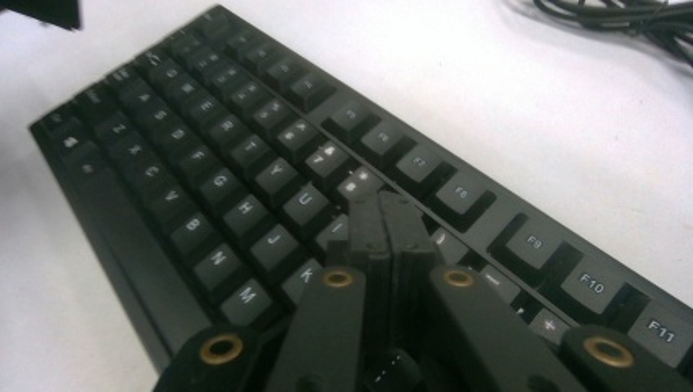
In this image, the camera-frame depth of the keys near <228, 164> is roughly 15.2 centimeters.
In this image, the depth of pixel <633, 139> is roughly 15.4 centimeters.
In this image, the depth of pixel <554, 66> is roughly 18.2 centimeters.
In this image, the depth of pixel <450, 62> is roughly 19.2 centimeters.
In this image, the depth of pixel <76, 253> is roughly 16.0 centimeters.
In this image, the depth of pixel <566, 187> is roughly 14.7 centimeters.
